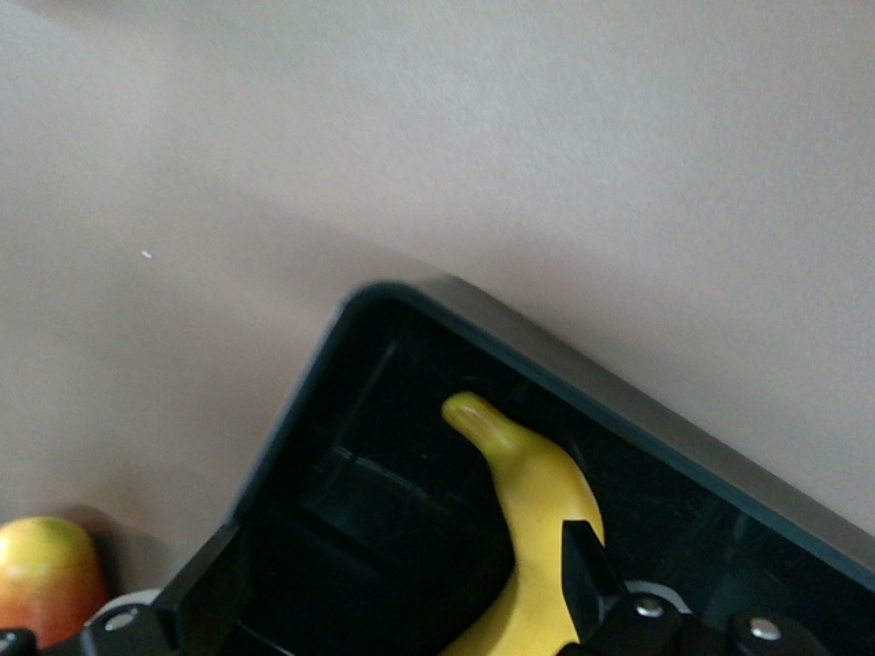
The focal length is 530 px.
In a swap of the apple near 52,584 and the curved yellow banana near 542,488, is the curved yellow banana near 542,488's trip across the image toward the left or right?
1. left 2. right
1.
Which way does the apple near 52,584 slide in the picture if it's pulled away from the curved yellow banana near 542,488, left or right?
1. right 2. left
2.
